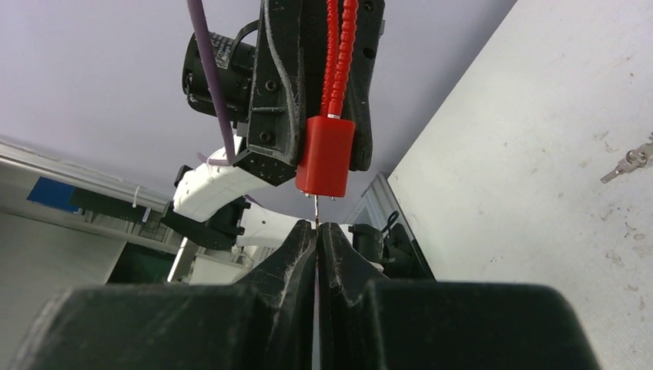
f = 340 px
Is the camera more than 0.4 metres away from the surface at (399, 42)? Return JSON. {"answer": true}
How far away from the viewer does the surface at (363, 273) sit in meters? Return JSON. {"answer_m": 0.085}
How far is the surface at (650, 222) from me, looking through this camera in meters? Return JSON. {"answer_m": 0.349}
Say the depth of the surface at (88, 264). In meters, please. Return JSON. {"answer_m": 2.816}
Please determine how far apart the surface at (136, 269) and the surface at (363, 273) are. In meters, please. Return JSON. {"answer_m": 3.446}
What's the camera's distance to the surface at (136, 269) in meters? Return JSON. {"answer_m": 2.989}
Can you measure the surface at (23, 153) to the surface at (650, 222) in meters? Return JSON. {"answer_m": 1.077}
